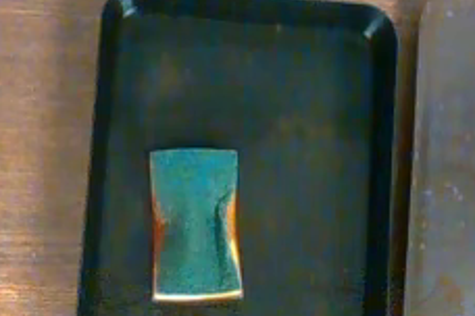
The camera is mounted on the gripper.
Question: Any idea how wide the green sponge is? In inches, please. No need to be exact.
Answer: 2

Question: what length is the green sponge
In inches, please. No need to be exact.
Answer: 4

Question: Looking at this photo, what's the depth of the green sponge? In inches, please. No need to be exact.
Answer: 17

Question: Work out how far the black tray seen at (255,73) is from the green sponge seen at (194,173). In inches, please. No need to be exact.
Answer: 4

